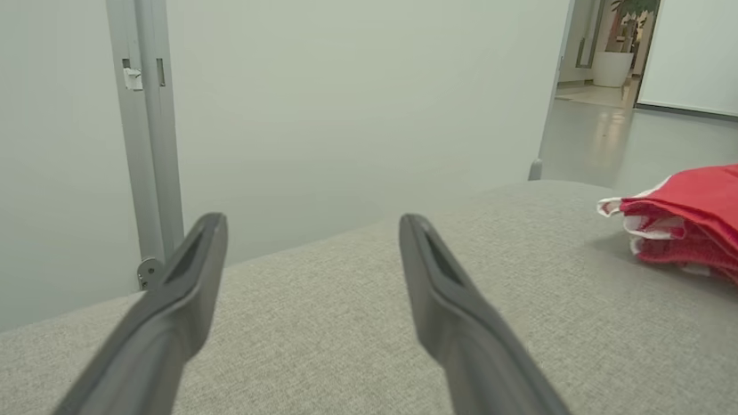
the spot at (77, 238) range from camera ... 497 millimetres
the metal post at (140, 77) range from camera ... 501 millimetres
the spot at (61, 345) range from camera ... 219 millimetres
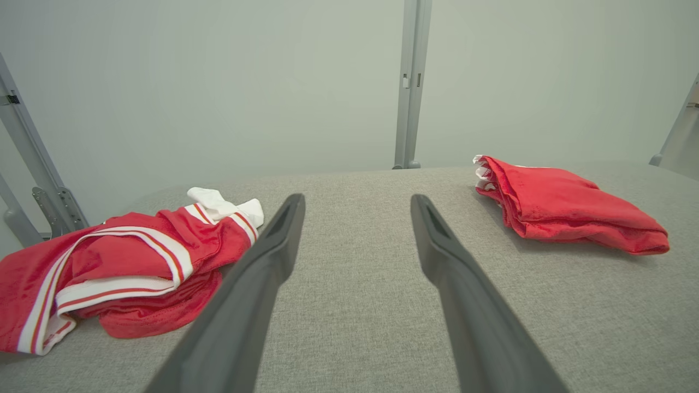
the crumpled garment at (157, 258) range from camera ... 224 millimetres
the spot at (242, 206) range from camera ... 349 millimetres
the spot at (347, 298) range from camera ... 241 millimetres
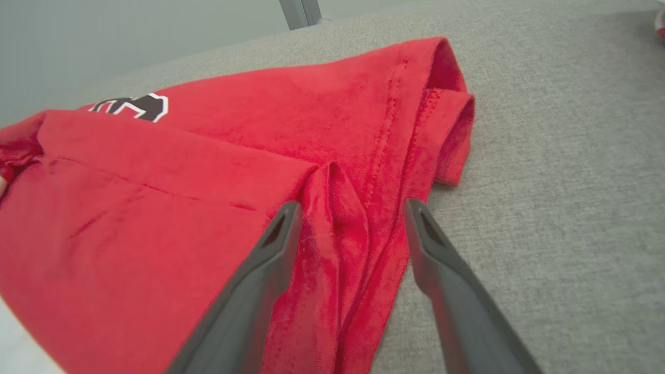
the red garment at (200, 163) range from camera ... 135 millimetres
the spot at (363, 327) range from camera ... 101 millimetres
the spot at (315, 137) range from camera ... 135 millimetres
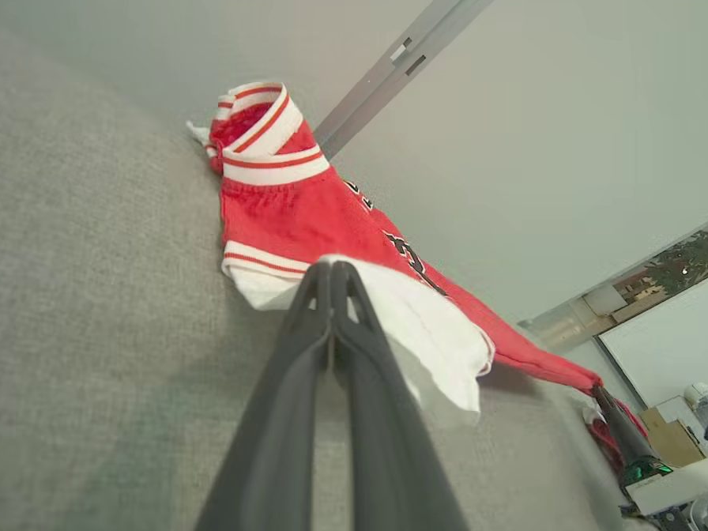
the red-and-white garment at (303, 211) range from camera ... 231 millimetres
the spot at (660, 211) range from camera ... 995 millimetres
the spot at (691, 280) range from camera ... 3557 millimetres
